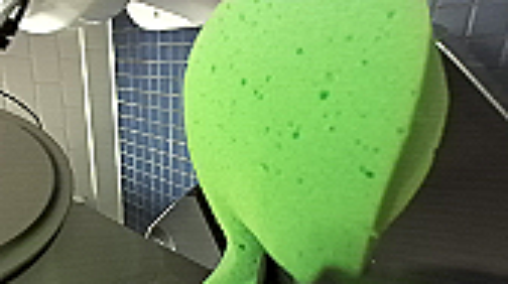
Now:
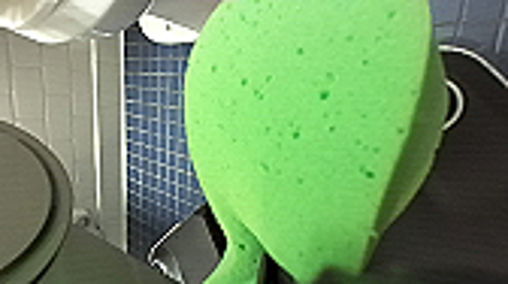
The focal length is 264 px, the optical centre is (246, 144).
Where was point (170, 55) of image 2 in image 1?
[160, 43]
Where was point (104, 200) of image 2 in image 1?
[99, 185]
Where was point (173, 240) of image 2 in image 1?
[168, 220]
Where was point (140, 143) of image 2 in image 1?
[134, 131]
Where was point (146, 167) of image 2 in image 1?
[141, 154]
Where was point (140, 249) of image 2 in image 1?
[137, 233]
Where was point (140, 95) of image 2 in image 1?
[131, 82]
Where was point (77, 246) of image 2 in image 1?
[81, 217]
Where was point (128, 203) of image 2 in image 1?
[122, 188]
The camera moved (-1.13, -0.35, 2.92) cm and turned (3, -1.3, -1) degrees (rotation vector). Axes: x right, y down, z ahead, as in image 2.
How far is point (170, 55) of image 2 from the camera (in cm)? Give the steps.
Same point in image 1: (160, 43)
Lens distortion: small
With the camera's turn undone = (160, 43) rotated by (-3, 1.3, 1) degrees = (170, 58)
Parallax in y = 58 - 55 = 3 px, too small to triangulate
Depth by eye ≈ 88.7 cm
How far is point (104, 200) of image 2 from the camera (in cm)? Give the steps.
Same point in image 1: (99, 185)
Lens distortion: small
With the camera's turn undone = (99, 185) rotated by (-3, 1.3, 1) degrees = (105, 196)
Parallax in y = 196 - 200 = -4 px, too small to triangulate
Depth by eye ≈ 108.2 cm
